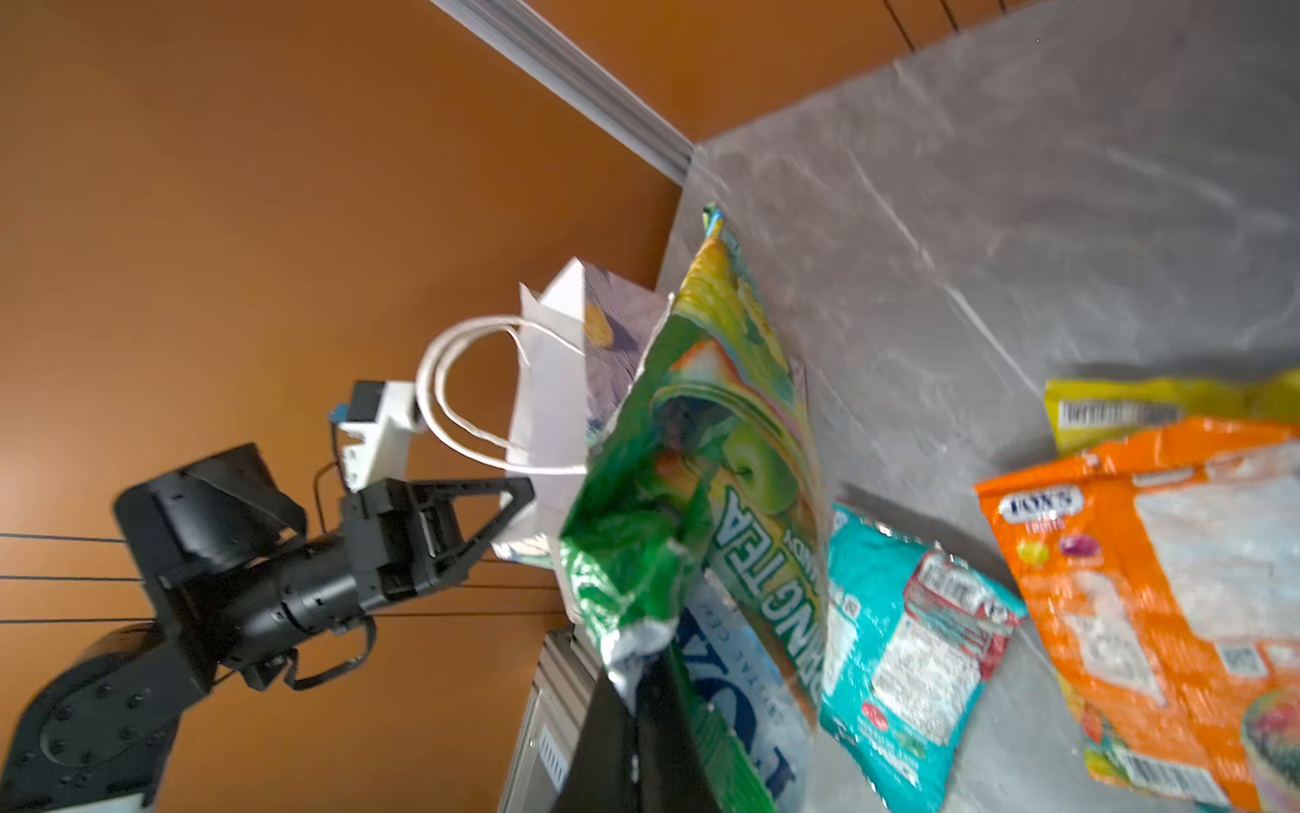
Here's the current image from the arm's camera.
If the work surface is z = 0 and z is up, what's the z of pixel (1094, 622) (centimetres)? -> 4.0 cm
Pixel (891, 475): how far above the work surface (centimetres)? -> 0.0 cm
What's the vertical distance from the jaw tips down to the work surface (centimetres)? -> 32.9 cm
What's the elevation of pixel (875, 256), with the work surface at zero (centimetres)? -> 0.0 cm
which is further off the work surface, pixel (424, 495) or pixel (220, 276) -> Pixel (220, 276)
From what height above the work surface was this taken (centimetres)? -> 39.7 cm
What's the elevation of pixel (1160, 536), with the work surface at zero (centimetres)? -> 5.2 cm
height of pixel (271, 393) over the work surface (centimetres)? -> 41.6 cm
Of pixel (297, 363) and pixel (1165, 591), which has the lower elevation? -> Pixel (1165, 591)
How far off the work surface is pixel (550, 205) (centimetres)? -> 18.2 cm
